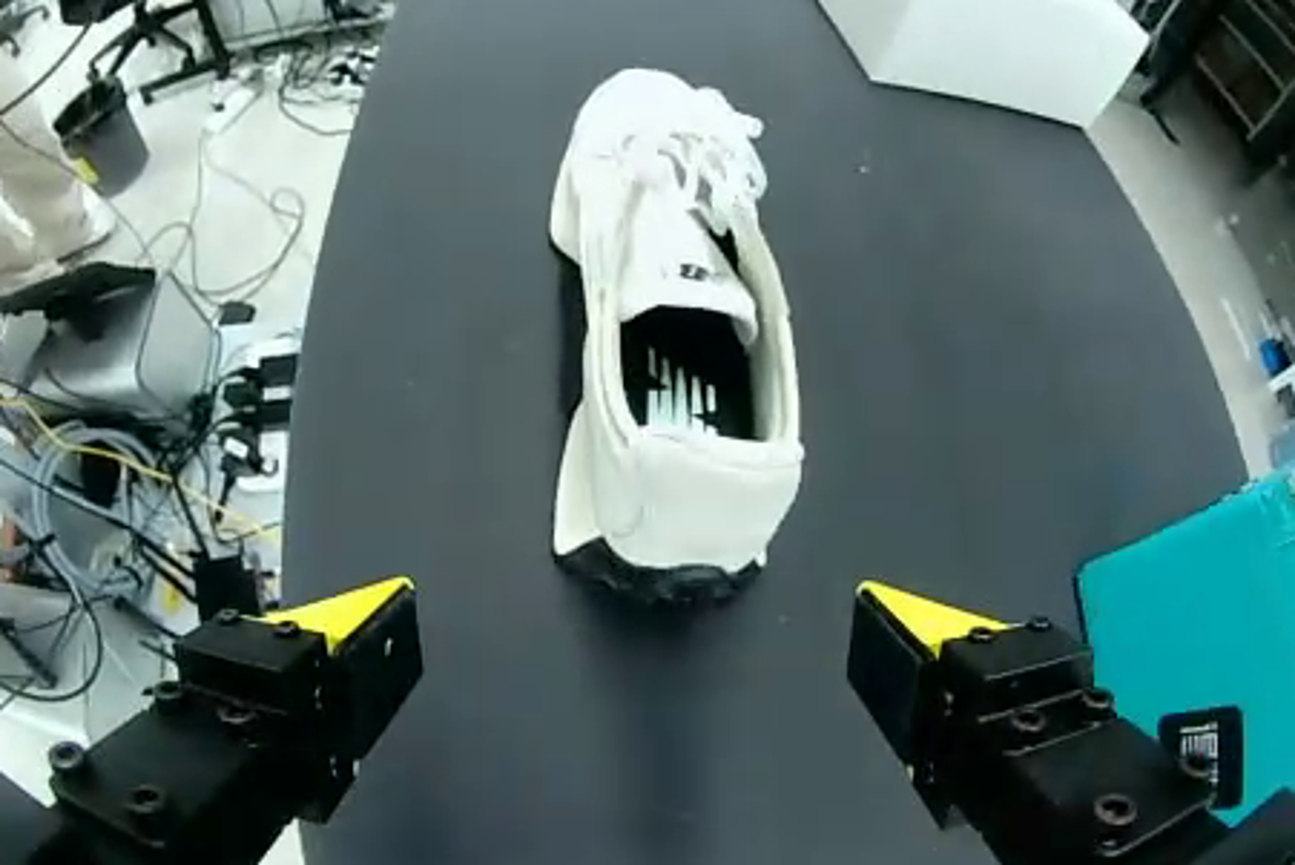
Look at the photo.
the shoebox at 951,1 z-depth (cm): 36.4
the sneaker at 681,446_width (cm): 7.5
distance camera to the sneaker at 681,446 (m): 0.174
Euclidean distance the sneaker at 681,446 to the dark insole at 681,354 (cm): 9.1
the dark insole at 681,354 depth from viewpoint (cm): 25.9
